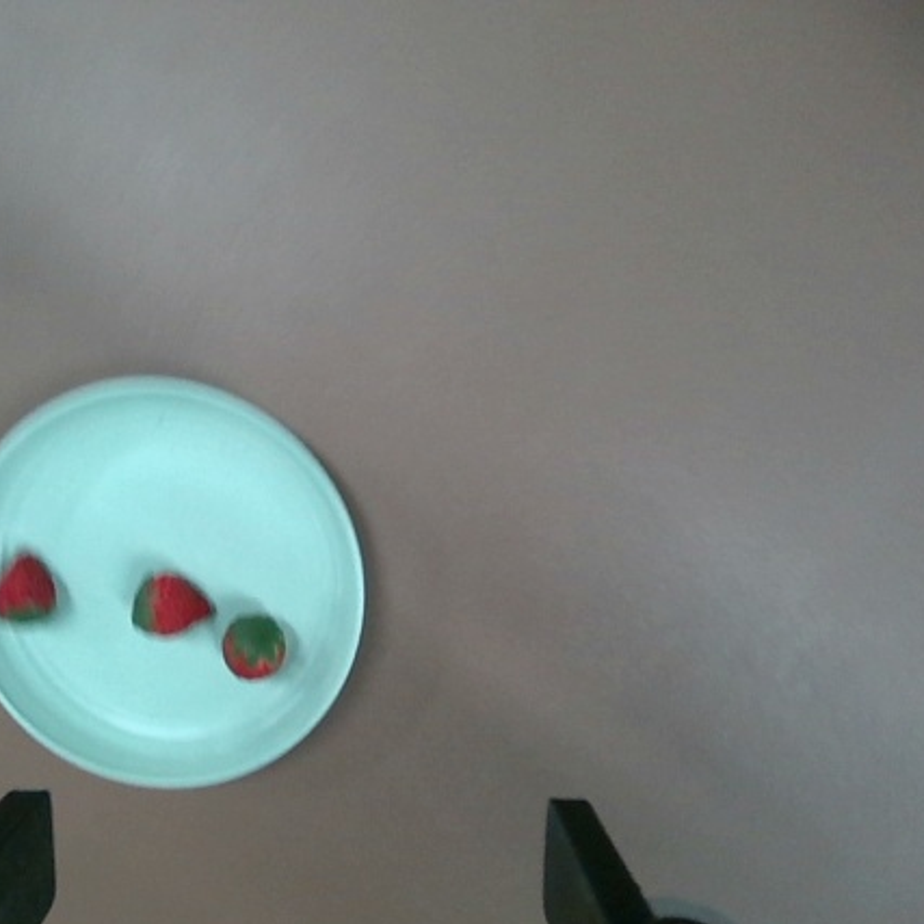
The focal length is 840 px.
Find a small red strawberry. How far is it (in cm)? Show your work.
Location: (169, 604)
Edge pixels: (132, 620), (196, 588)
Apparent size = sqrt((196 - 132)^2 + (620 - 588)^2) = 72 px
Real size: about 3.4 cm
Distance = focal length * real size / apparent size = 840 * 3.4 / 72 = 39.7 cm
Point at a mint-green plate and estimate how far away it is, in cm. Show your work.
Location: (133, 477)
Edge pixels: (159, 377), (159, 786)
Apparent size = 786 - 377 = 409 px
Real size: about 20.1 cm
Distance = focal length * real size / apparent size = 840 * 20.1 / 409 = 41.3 cm
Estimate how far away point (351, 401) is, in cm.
40.6
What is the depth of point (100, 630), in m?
0.431
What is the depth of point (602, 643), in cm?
42.1
